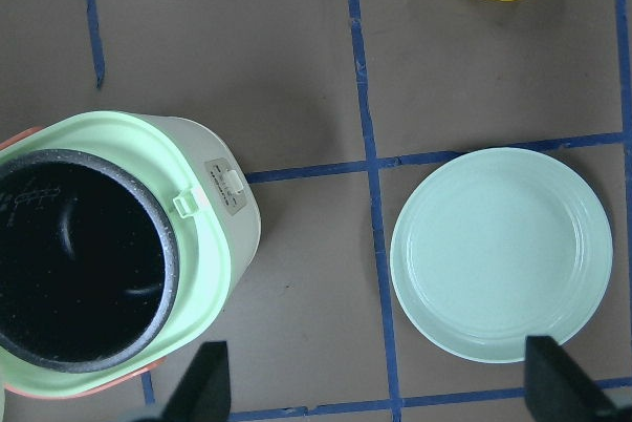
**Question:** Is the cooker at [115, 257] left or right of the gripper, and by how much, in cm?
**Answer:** Left 20.0 cm

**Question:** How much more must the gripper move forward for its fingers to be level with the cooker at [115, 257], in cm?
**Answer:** 24.8 cm

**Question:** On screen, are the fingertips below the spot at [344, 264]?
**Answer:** Yes

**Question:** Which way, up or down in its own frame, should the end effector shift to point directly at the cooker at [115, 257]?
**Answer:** Down

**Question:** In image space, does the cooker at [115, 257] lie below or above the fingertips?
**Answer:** Above

